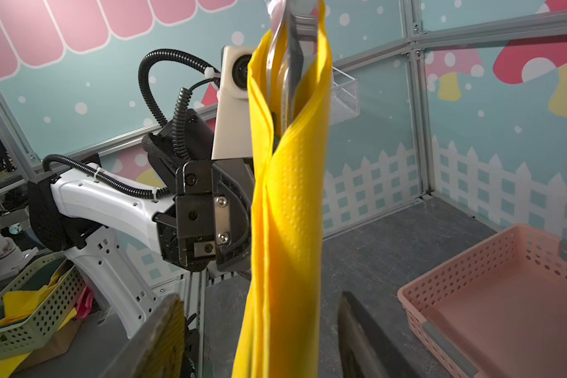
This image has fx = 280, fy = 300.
Prompt: Please estimate the fingertips' distance from the yellow paper located at (276, 362).
Response: 0.018 m

